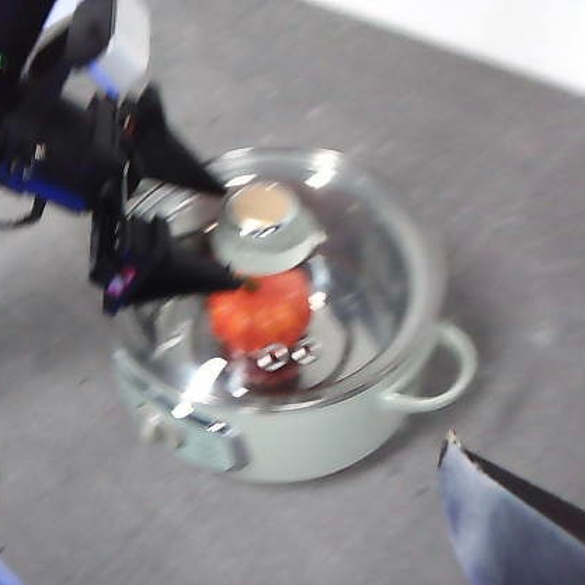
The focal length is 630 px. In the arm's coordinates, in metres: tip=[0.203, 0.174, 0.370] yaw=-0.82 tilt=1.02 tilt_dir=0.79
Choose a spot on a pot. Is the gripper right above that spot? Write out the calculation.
Pot: pixel (321, 435)
Spot straight below the gripper: below the picture
Offset right in the picture ≈ 0.054 m
Offset up in the picture ≈ 0.136 m
Picture right, in the arm's axes = (cos(yaw), sin(yaw)) = (cos(-0.82), sin(-0.82)) = (0.682, -0.731)
Picture up, in the arm's axes = (-sin(yaw), cos(yaw)) = (0.731, 0.682)
Move = offset right × picture right + offset up × picture up = 0.054 × (0.682, -0.731) + 0.136 × (0.731, 0.682) = (0.136, 0.053) m
New position = tip + move = (0.203, 0.174) + (0.136, 0.053) = (0.339, 0.227) m
Distance to move = √(0.136² + 0.053²) = 0.146 m
Lined up (within 0.02 m)? 0.146 ≥ 0.02, so no
